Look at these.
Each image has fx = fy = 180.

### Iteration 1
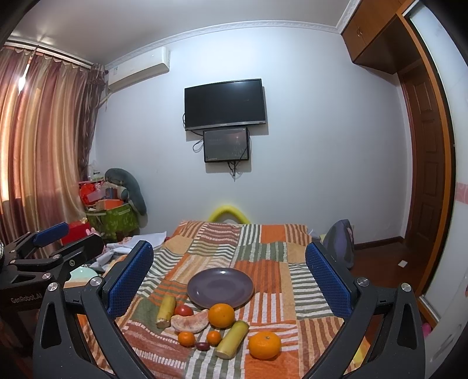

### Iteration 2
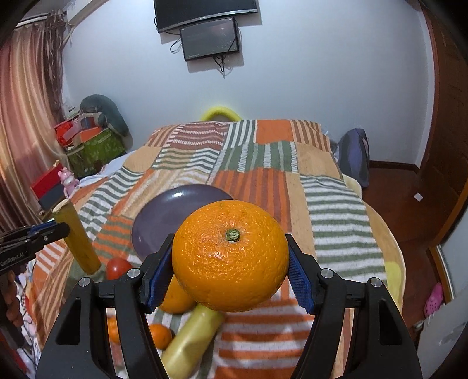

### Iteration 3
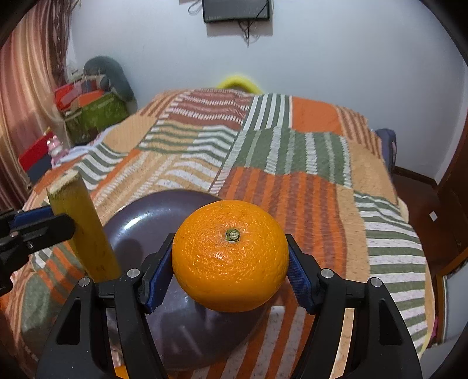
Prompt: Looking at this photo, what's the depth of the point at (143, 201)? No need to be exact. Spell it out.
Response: twenty centimetres

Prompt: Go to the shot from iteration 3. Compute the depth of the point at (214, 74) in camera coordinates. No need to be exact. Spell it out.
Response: one hundred two centimetres

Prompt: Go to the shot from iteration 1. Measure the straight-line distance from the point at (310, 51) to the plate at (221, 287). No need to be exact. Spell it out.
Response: two hundred seven centimetres

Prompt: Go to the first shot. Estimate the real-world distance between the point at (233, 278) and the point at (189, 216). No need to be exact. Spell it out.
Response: one hundred twenty-eight centimetres

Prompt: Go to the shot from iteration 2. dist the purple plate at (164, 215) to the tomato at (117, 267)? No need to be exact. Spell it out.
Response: fourteen centimetres

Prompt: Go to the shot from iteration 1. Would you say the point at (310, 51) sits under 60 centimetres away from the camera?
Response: no

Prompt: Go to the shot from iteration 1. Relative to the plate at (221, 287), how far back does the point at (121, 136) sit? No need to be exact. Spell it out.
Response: one hundred twenty-five centimetres

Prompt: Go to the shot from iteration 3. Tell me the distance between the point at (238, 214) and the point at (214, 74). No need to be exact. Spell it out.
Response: one hundred twenty-three centimetres

